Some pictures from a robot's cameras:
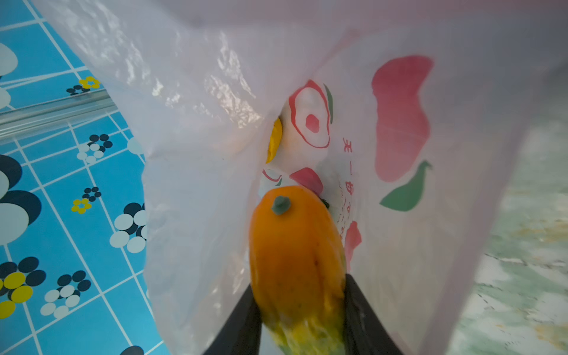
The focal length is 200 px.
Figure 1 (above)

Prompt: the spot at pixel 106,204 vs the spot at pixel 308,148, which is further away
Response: spot at pixel 106,204

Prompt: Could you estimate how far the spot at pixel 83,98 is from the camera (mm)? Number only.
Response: 478

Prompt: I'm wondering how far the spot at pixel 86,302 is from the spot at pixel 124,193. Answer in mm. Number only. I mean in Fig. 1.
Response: 222

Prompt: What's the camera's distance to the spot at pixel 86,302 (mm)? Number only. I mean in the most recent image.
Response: 422

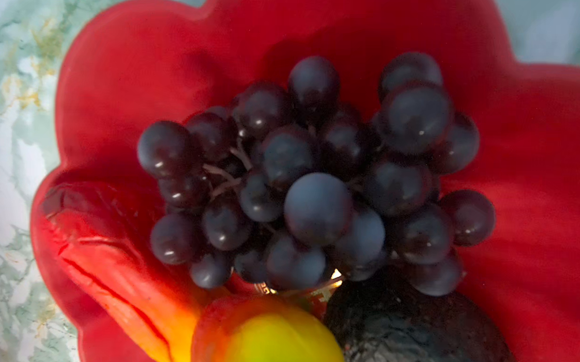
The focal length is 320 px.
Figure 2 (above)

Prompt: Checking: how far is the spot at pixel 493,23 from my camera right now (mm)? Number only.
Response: 88

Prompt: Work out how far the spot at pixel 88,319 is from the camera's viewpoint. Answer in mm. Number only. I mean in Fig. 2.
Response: 156

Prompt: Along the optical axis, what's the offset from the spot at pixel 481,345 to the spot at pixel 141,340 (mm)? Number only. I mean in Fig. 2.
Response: 22

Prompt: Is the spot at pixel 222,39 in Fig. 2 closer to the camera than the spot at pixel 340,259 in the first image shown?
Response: nope

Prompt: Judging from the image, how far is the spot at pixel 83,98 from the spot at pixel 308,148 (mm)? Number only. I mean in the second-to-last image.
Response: 608

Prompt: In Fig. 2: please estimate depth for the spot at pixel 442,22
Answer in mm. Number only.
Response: 95

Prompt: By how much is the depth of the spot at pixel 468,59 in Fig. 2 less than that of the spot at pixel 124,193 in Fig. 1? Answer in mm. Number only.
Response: 389

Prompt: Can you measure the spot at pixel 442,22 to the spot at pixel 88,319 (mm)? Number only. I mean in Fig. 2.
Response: 196

